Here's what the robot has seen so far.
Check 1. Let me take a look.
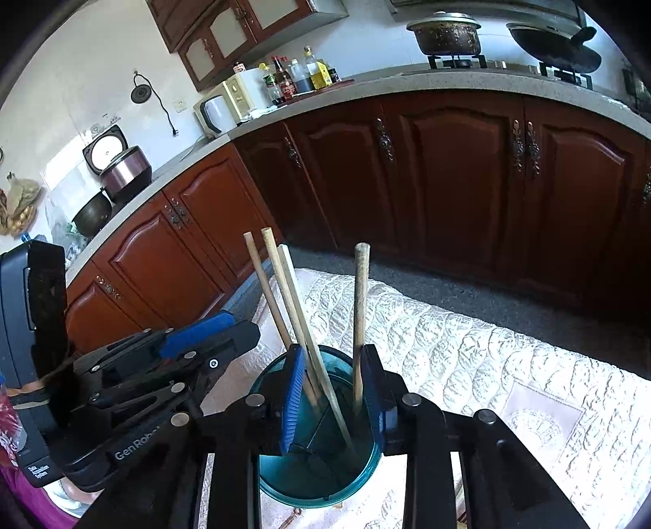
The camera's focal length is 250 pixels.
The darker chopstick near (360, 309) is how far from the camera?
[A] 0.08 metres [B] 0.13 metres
[B]
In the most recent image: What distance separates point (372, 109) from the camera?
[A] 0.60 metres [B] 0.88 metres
[A]
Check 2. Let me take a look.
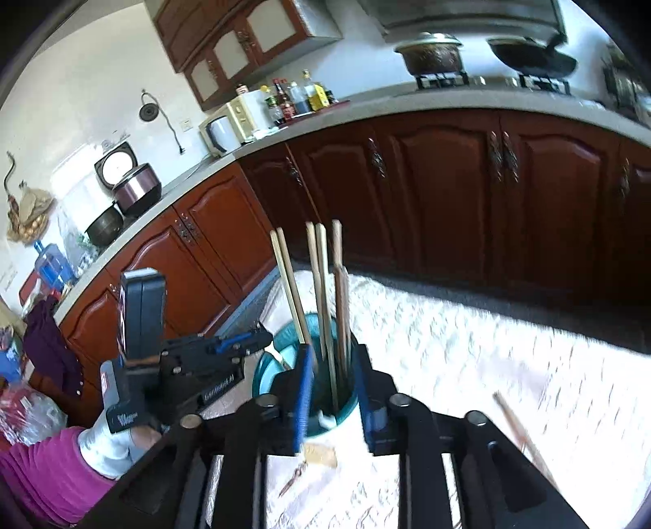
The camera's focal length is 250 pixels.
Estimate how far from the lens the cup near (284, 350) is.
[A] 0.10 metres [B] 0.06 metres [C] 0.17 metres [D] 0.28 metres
[D]
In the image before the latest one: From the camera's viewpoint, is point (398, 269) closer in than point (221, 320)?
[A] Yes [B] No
[B]
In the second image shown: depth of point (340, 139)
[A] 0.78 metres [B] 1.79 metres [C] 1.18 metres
[A]
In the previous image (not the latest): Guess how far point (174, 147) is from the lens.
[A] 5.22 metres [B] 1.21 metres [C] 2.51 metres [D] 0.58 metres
[B]
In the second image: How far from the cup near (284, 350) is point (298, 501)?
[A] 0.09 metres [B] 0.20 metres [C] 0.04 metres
[B]
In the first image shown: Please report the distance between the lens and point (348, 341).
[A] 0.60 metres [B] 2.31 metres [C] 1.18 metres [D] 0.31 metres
[D]
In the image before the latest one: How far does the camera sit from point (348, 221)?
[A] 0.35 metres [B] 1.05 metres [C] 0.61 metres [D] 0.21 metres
[B]
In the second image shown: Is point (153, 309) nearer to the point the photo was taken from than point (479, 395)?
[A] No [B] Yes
[B]
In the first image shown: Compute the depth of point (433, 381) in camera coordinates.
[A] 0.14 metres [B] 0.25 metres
[B]
